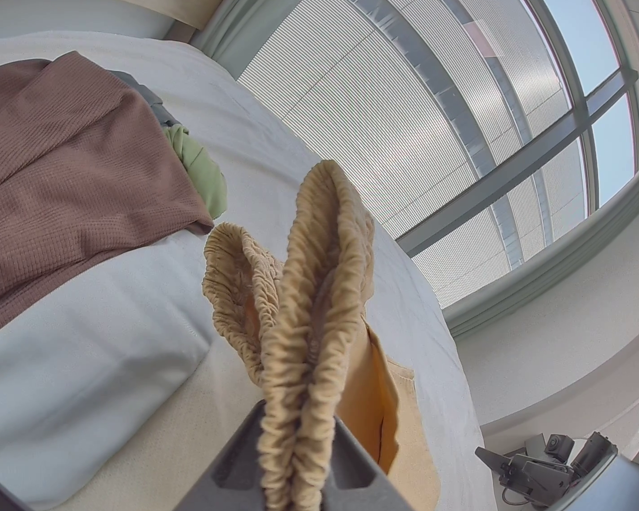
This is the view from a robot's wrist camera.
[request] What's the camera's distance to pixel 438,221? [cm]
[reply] 141 centimeters
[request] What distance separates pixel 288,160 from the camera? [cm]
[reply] 62 centimeters
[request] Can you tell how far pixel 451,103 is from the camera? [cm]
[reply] 105 centimeters
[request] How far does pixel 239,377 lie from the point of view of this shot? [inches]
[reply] 7 inches
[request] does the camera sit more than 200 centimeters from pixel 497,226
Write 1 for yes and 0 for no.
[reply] 0
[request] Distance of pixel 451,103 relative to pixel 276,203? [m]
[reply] 1.24 meters
